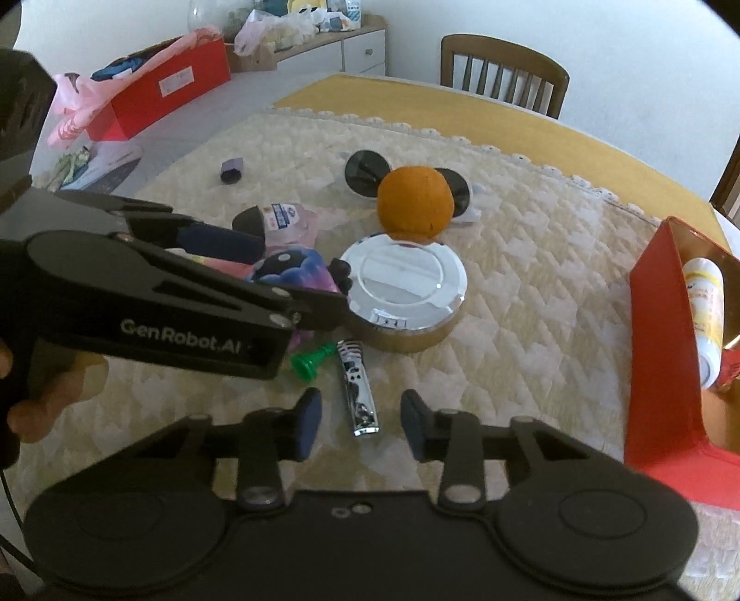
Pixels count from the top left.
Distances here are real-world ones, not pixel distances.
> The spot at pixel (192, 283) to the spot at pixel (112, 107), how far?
0.573m
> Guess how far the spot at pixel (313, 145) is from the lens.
0.331m
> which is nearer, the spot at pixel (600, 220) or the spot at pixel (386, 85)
the spot at pixel (600, 220)
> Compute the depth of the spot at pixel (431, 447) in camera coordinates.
0.092m
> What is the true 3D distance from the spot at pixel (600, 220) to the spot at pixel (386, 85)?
0.377m
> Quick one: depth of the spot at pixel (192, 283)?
0.093m
